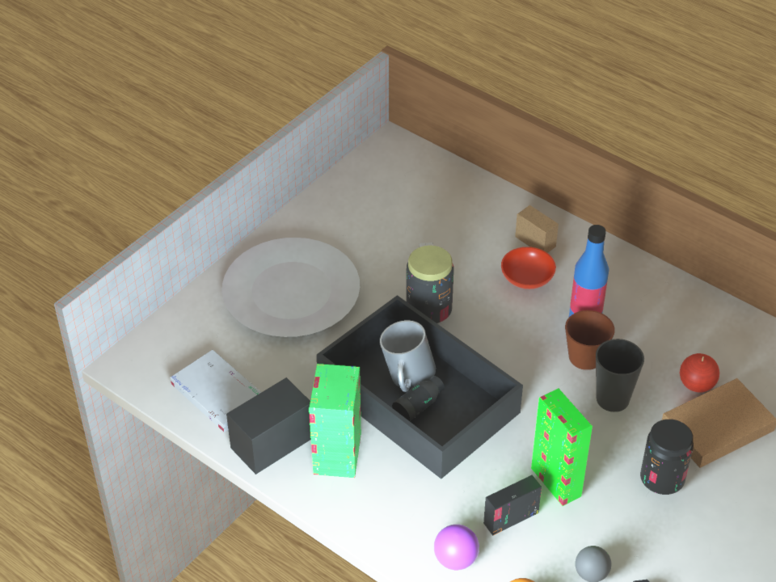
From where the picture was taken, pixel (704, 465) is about 2.51 meters away.
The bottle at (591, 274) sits 2.61 meters from the camera.
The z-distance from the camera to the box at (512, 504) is 2.38 meters.
